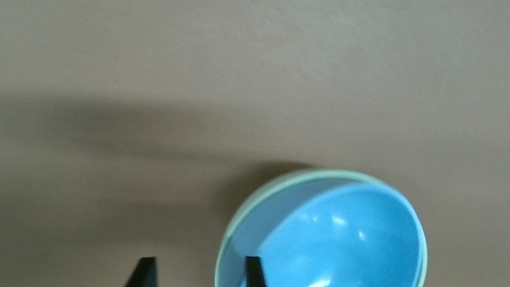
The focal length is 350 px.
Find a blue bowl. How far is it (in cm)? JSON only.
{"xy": [338, 238], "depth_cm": 24.5}
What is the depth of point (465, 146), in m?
0.256
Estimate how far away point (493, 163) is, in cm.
26.0
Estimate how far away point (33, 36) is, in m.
0.226
